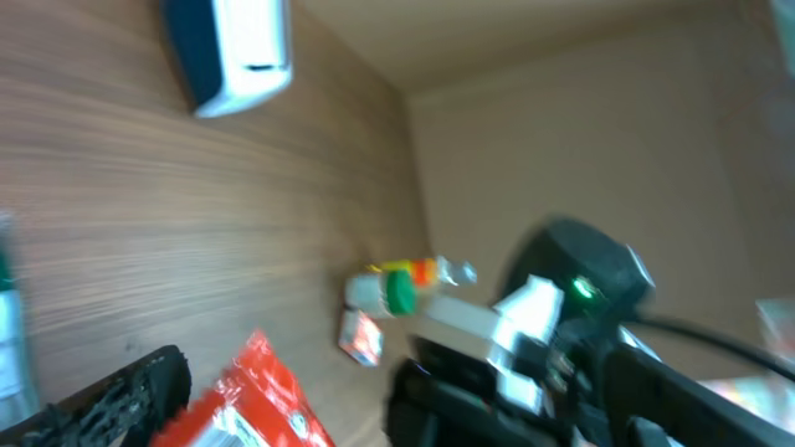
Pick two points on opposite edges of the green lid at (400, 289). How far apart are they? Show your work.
Actual size ≈ 6.1 cm
Edge pixels: (400, 270), (400, 314)
Size in pixels = 314 - 270 = 44 px
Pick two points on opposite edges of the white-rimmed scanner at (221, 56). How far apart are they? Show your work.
Actual size ≈ 10.2 cm
Edge pixels: (177, 59), (289, 52)
Size in pixels = √((289 - 177)² + (59 - 52)²) = 112 px
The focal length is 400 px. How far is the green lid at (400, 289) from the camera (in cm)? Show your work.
Distance from the camera = focal length × actual size / size in pixels = 400 × 6.1 / 44 = 55.5 cm
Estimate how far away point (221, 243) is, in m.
0.369
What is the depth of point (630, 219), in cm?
89.2
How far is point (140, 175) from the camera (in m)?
0.305
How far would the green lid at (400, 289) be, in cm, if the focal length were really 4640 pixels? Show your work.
Distance from the camera = focal length × actual size / size in pixels = 4640 × 6.1 / 44 = 643.3 cm
